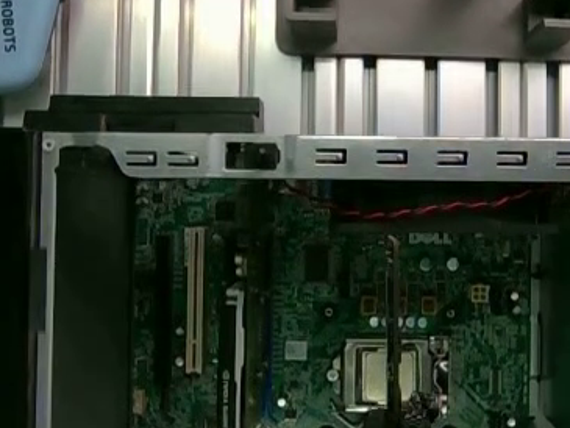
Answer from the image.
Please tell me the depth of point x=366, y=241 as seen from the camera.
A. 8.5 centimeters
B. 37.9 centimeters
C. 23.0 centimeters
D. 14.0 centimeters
B
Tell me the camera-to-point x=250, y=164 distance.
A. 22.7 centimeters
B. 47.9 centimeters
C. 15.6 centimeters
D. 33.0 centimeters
A
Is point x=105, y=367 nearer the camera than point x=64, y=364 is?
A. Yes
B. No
B
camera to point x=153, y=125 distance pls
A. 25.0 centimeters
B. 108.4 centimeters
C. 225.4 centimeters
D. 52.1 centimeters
A
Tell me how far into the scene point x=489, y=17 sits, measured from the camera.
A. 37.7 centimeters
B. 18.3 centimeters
A
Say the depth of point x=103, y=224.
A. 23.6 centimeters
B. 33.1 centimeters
B
